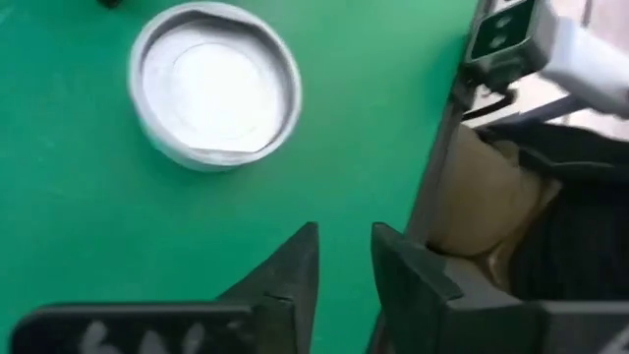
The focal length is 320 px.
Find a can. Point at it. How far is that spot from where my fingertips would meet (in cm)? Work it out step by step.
Where the fingertips would meet: pixel (346, 235), depth ≈ 11.0 cm
Can: pixel (214, 80), depth ≈ 12.8 cm
Forward = object depth − fingertip depth = 12.8 − 11.0 = 1.8 cm
Right of the fingertips ≈ -5.2 cm
Down from the fingertips ≈ -5.9 cm
Distance = √(forward² + right² + down²) = √(1.8² + (-5.2)² + (-5.9)²) = 8.1 cm
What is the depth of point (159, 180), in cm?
14.1
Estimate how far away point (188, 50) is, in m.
0.124
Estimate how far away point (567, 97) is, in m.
0.545
